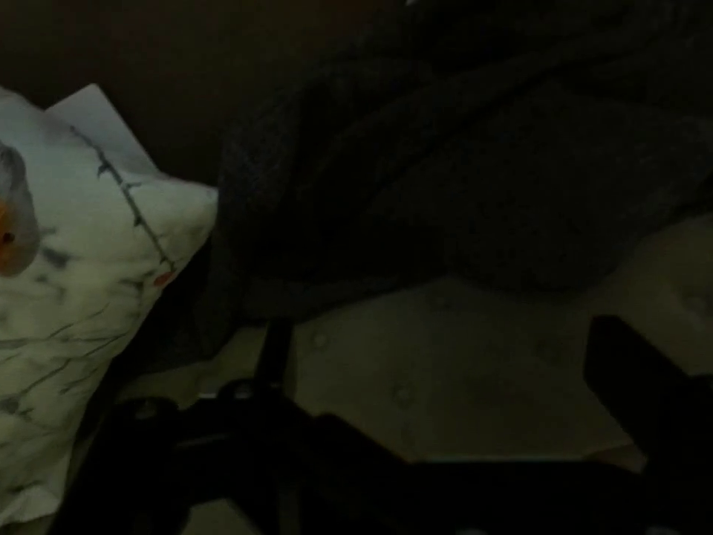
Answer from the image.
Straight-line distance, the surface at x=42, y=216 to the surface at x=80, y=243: 1.5 in.
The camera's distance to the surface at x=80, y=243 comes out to 19.2 in.
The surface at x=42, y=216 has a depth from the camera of 18.7 in.
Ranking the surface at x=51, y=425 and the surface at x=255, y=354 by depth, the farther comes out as the surface at x=255, y=354.
